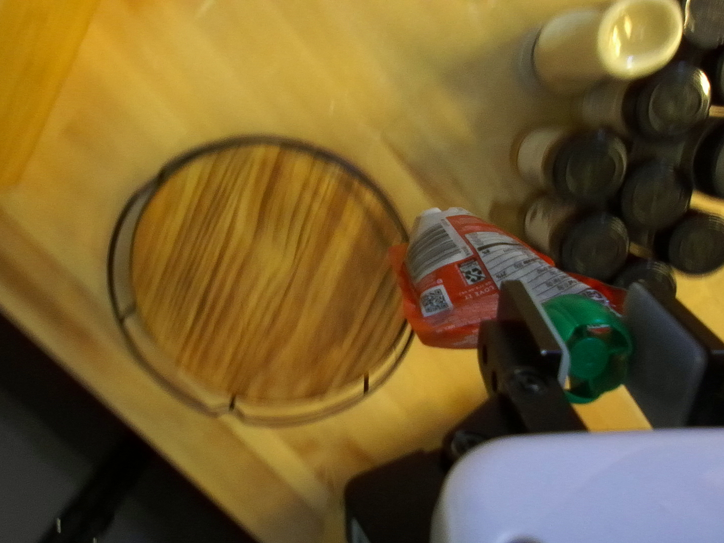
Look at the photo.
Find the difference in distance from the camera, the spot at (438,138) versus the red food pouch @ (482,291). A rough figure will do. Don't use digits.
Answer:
twenty-one centimetres
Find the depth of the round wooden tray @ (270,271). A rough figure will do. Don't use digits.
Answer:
forty-two centimetres
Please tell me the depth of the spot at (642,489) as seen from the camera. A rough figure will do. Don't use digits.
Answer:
seven centimetres
